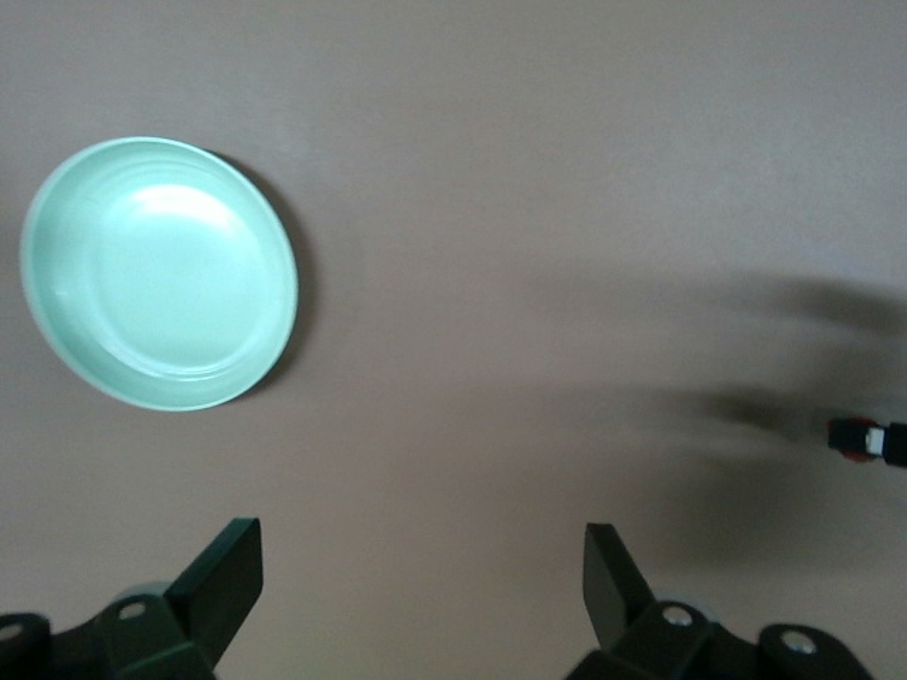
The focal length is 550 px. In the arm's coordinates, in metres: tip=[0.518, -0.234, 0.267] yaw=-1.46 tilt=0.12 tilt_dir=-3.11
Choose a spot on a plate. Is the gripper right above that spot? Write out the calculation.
Plate: at (159, 265)
Going straight down, the gripper lands at: (447, 356)
Error right in the image: about -0.215 m
Error up in the image: about 0.074 m
Image right, in the arm's axes = (cos(yaw), sin(yaw)) = (cos(-1.46), sin(-1.46)) = (0.111, -0.994)
Image up, in the arm's axes = (-sin(yaw), cos(yaw)) = (0.994, 0.111)
Move = error right * image right + error up * image up = -0.215 * (0.111, -0.994) + 0.074 * (0.994, 0.111) = (0.050, 0.222) m
Target = tip + move = (0.518, -0.234) + (0.050, 0.222) = (0.568, -0.012) m
Distance to move = sqrt(0.050^2 + 0.222^2) = 0.228 m
Lined up (within 0.02 m)? 0.228 >= 0.02, so no
